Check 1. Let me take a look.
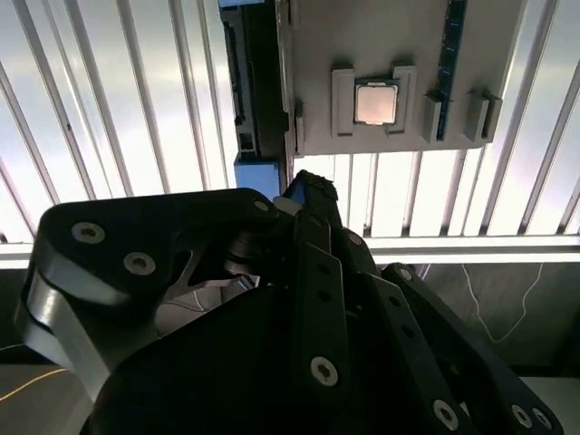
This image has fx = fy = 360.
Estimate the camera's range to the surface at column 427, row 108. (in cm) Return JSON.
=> {"result_cm": 28.9}
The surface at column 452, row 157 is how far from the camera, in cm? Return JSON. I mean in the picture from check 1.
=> {"result_cm": 32.9}
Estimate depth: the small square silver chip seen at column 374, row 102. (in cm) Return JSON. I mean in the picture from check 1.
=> {"result_cm": 28.7}
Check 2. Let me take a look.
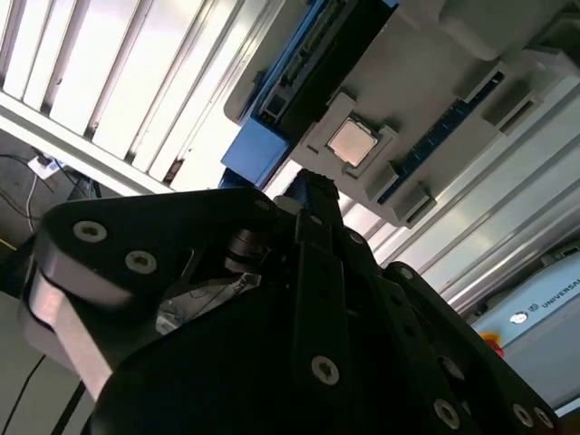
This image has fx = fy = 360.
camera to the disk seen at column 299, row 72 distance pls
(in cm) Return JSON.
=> {"result_cm": 14.8}
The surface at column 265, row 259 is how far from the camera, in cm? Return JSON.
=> {"result_cm": 11.2}
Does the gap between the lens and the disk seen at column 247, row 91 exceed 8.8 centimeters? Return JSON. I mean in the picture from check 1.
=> {"result": true}
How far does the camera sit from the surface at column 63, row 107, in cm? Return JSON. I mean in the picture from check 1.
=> {"result_cm": 31.8}
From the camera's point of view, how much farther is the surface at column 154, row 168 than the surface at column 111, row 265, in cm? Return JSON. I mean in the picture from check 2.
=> {"result_cm": 27.2}
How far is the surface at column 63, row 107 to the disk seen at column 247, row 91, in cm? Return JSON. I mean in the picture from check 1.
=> {"result_cm": 25.1}
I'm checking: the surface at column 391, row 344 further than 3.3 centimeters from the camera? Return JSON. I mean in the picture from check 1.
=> {"result": true}
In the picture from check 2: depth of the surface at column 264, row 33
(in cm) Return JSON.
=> {"result_cm": 28.1}
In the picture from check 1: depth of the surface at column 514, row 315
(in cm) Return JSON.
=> {"result_cm": 142.2}
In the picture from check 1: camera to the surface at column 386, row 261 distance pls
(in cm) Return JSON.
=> {"result_cm": 39.2}
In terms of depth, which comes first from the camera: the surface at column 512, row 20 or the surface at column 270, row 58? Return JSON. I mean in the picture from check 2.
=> {"result": "surface at column 512, row 20"}
